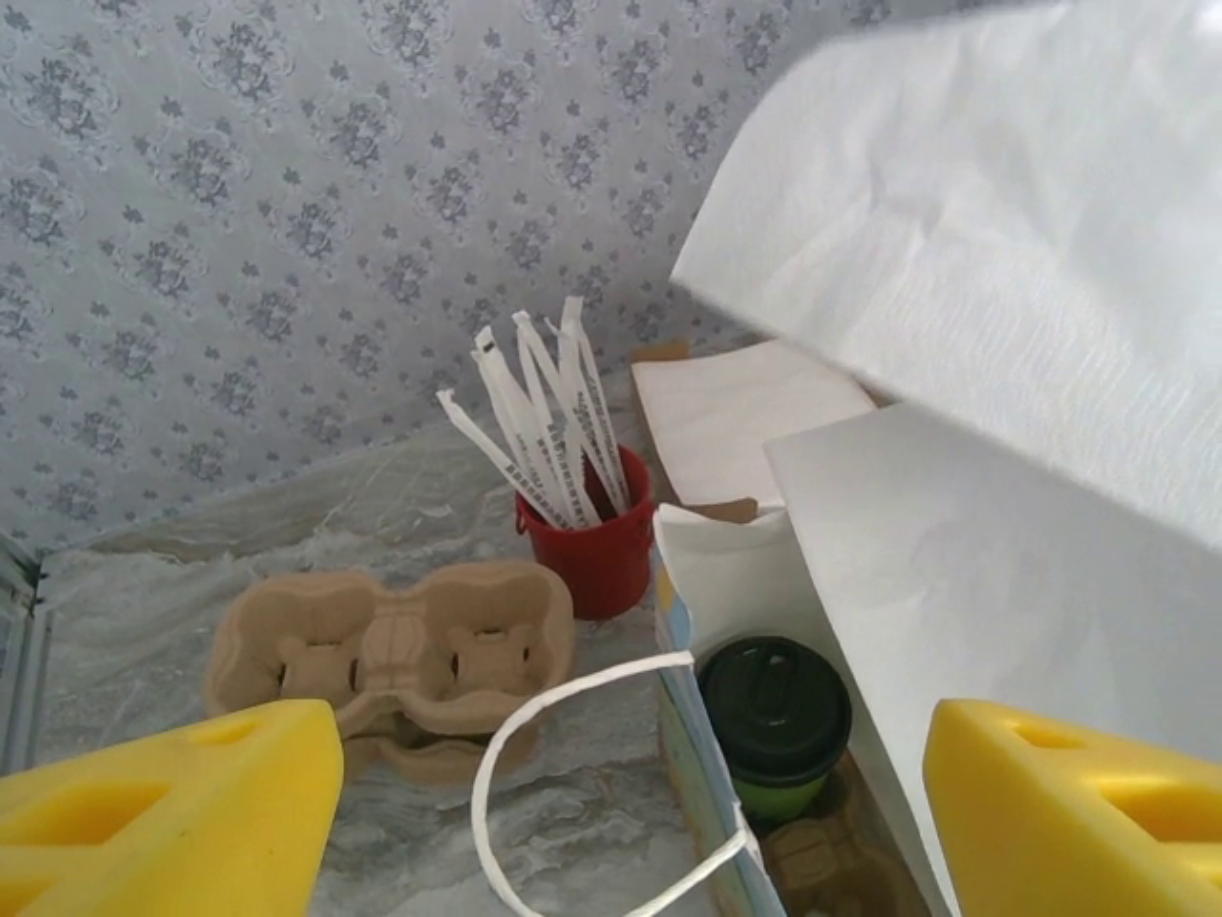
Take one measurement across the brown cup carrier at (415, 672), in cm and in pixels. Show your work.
Actual span: about 20.9 cm
Opposite edges: (207, 672), (568, 672)
Apparent span = 568 - 207 = 361 px
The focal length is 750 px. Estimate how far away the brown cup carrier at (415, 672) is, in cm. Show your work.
Distance = focal length * actual span / apparent span = 750 * 20.9 / 361 = 43.4 cm
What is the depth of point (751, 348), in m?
0.760
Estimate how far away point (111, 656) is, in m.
0.612
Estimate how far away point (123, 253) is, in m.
0.563
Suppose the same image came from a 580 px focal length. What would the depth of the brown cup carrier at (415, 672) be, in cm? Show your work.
Distance = focal length * actual span / apparent span = 580 * 20.9 / 361 = 33.6 cm
